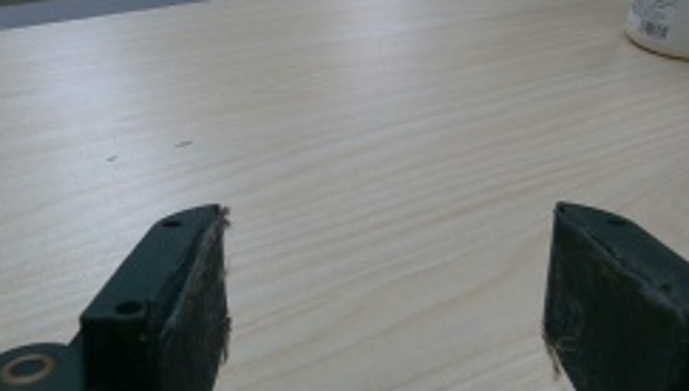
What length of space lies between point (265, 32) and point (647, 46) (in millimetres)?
240

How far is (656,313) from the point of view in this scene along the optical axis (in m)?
0.07

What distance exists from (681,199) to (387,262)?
0.13 metres

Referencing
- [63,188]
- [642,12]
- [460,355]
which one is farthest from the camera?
[642,12]

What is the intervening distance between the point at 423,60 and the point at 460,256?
0.580 ft

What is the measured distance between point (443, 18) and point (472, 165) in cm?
19.1

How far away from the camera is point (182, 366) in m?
0.08

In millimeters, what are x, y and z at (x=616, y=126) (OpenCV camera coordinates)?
(135, -34, 306)

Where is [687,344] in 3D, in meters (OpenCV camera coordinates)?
(0.039, 0.017, 0.070)

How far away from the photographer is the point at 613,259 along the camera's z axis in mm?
85

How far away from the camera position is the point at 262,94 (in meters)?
0.33

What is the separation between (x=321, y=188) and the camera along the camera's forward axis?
0.846 feet

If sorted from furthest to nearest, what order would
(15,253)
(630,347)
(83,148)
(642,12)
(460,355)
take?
(642,12) > (83,148) > (15,253) > (460,355) > (630,347)

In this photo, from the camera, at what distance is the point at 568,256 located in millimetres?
97

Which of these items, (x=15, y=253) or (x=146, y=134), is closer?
(x=15, y=253)

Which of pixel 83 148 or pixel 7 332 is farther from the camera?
pixel 83 148

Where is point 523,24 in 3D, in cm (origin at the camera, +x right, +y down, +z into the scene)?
(12.2, -11.7, 42.2)

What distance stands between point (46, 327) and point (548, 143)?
225mm

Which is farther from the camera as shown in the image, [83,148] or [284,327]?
[83,148]

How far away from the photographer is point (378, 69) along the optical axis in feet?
1.17

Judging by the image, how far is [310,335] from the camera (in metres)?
0.19

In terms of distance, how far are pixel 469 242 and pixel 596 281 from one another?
0.14m

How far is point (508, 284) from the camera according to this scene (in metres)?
0.21
